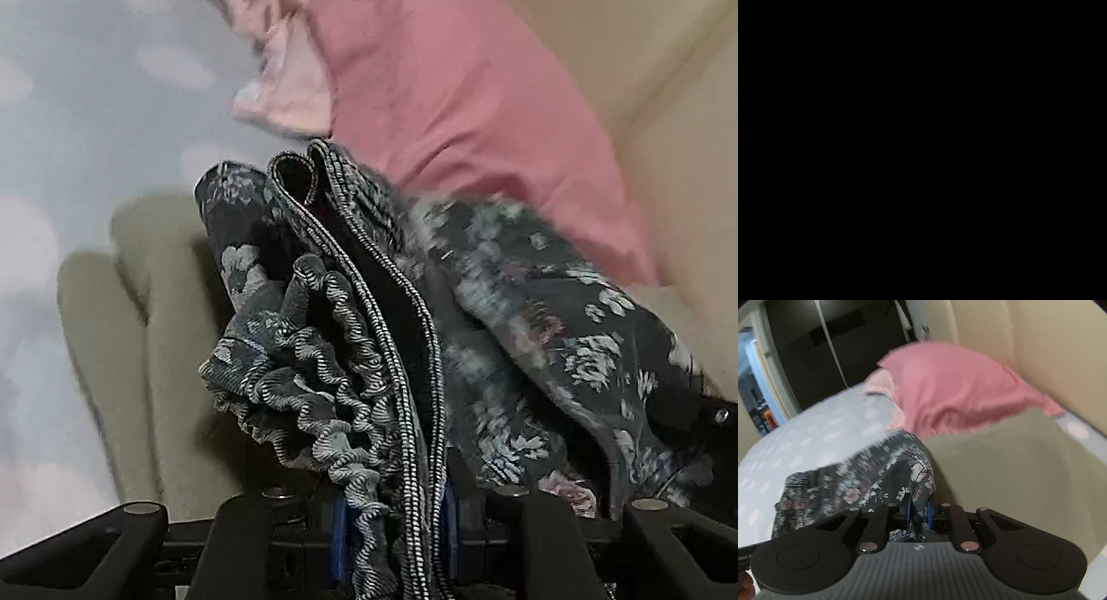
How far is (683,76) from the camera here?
0.748m

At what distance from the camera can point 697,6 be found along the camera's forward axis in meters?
0.725

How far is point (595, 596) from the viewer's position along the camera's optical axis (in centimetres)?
6.9

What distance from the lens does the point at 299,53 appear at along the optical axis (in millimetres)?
521

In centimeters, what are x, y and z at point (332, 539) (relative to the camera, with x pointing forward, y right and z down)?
(9.5, -0.6, 3.7)

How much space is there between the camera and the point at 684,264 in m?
0.752

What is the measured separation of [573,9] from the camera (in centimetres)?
85.8

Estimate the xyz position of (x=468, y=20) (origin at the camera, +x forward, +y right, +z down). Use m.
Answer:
(0.470, 0.075, -0.222)

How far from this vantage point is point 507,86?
45.9 centimetres

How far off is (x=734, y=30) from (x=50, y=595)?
905 millimetres

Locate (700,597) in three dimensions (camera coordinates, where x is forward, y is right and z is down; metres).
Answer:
(0.063, 0.039, 0.035)

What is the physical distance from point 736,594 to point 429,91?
442 mm

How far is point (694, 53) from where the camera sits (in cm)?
73.5

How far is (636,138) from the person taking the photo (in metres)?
0.797
